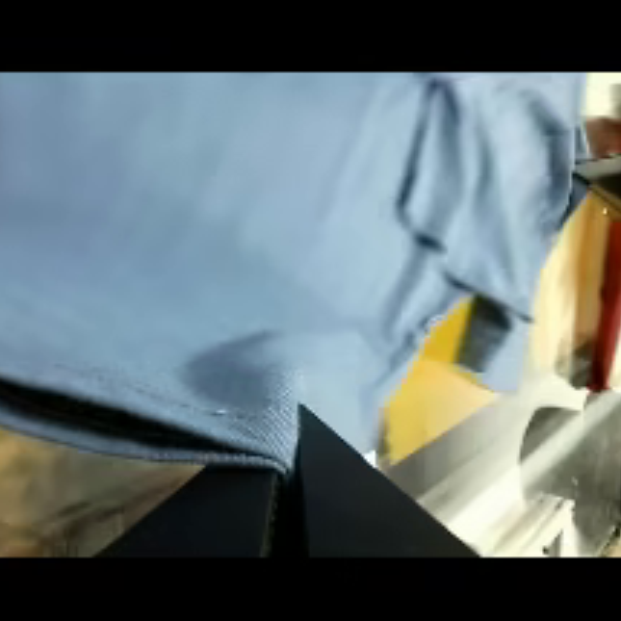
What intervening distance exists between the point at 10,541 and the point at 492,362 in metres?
0.437

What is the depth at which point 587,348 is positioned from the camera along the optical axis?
83.4cm

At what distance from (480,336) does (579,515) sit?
453 mm

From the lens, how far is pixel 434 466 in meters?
0.564

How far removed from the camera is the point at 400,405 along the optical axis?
1.648 ft

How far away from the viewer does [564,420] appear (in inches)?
32.01

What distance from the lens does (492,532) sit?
66.1cm

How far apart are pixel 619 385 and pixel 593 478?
0.179 meters

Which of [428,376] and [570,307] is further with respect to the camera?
[570,307]

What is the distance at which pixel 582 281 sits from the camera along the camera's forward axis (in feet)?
2.590

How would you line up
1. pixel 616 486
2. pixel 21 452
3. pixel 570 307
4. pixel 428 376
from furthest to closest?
pixel 616 486, pixel 570 307, pixel 428 376, pixel 21 452

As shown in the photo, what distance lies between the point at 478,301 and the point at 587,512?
20.83 inches

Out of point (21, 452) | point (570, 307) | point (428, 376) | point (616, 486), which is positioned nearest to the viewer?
point (21, 452)

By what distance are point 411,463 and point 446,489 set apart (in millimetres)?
76

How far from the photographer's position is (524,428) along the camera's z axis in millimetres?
719

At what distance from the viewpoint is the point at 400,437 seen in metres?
0.509

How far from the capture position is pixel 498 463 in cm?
67.0

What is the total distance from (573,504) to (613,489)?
24.2 cm

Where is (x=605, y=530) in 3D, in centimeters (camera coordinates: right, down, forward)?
(44.5, 33.2, 105.6)

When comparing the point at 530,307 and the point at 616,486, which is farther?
the point at 616,486

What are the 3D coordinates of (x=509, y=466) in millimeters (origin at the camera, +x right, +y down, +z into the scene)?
(195, 153, 684)

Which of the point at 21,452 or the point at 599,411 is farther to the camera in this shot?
the point at 599,411

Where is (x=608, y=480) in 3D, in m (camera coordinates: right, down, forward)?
(0.437, 0.251, 1.029)
